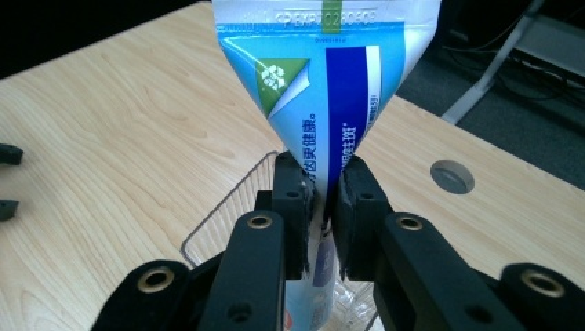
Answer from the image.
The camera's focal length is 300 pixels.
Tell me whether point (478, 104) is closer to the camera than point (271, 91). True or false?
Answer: false
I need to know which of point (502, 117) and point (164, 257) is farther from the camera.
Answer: point (502, 117)
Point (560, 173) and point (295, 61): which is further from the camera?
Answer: point (560, 173)
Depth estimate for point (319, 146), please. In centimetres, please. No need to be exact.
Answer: 9
